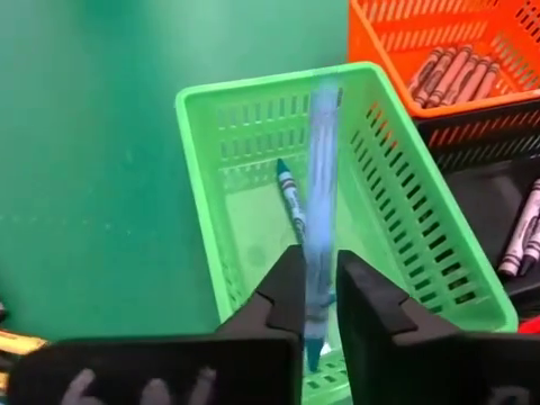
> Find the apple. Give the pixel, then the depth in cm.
Apple not visible.
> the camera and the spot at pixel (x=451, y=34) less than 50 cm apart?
Yes.
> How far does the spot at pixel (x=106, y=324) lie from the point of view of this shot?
18.5 cm.
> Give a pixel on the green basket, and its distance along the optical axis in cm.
(x=420, y=241), 18.2 cm
